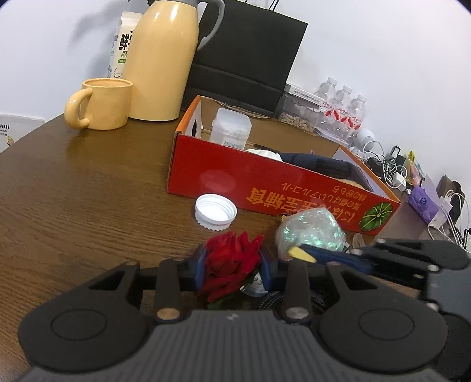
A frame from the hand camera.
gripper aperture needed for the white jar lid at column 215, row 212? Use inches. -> 1.5
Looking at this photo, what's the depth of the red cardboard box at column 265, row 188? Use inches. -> 9.1
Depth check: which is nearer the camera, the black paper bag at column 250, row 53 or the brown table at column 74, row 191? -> brown table
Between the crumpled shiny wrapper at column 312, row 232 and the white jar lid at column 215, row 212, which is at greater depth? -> white jar lid
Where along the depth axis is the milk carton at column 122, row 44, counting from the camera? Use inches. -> 13.9
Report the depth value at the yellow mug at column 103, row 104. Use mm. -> 283
